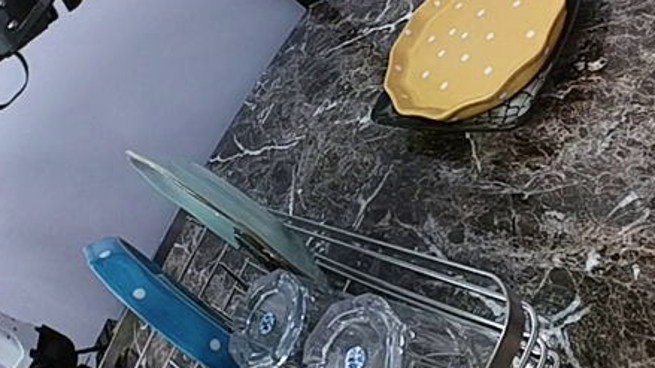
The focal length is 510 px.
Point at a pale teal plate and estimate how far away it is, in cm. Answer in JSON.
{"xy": [215, 204], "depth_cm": 29.6}
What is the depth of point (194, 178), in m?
0.308
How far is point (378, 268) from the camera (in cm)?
42.0
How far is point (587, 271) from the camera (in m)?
0.293
